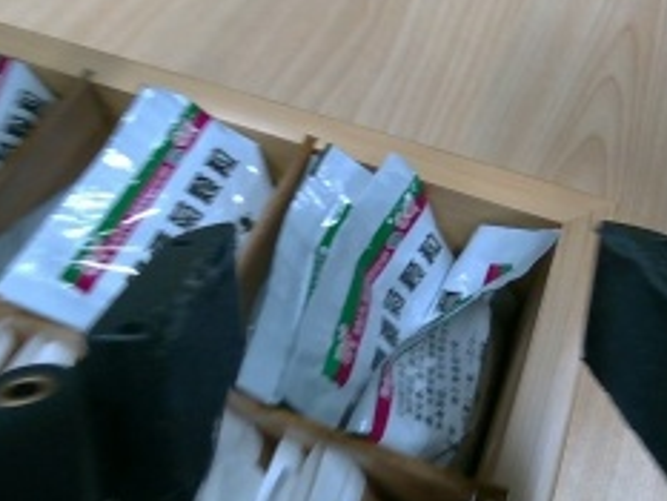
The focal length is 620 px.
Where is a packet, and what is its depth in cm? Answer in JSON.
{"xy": [176, 178], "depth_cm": 15.7}
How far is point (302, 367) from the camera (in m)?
0.13
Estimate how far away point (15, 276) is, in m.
0.14
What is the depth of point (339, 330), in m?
0.14
